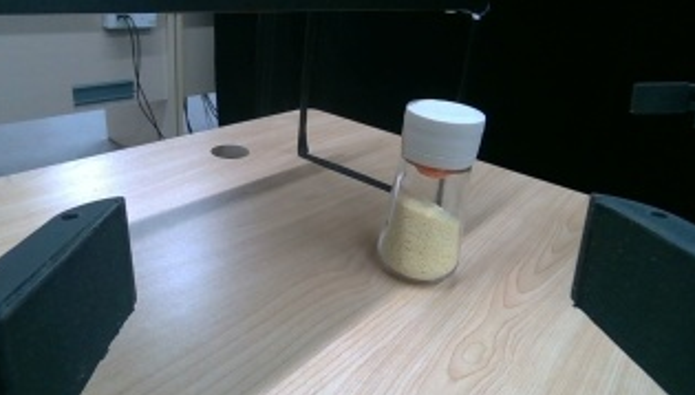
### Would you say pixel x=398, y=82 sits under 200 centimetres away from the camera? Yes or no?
Yes

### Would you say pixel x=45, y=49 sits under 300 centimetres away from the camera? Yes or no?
Yes

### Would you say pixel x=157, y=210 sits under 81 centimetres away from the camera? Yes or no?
Yes

